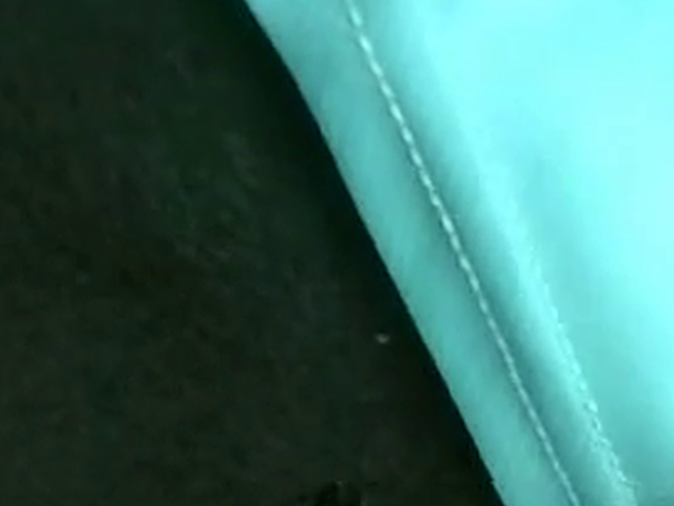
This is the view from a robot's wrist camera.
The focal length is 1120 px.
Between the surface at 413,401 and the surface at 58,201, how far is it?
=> 5.0 cm
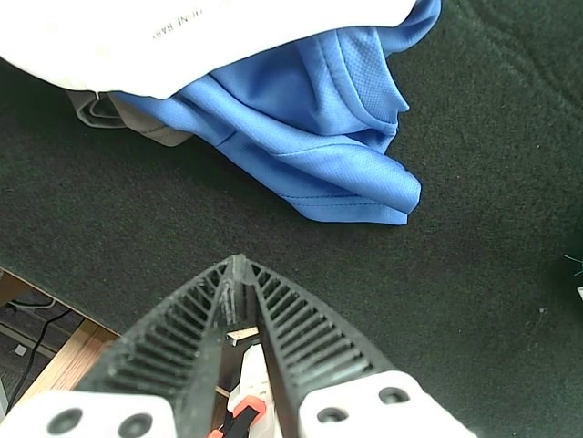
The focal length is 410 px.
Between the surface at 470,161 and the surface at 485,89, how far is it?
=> 4.6 cm
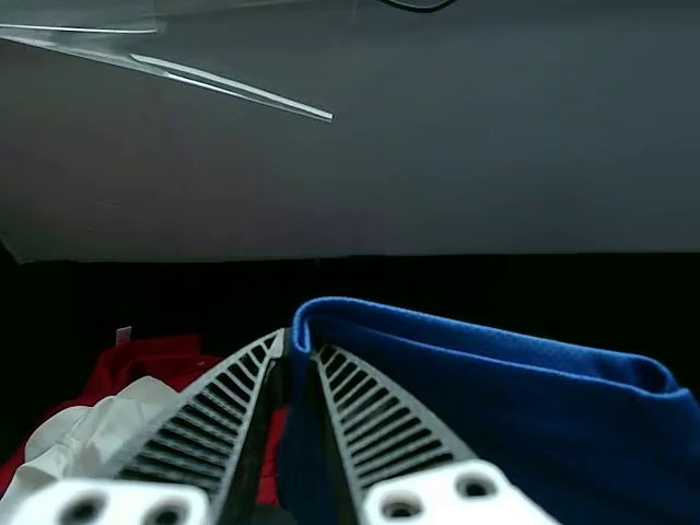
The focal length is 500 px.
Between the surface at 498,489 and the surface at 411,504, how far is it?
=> 1.3 cm
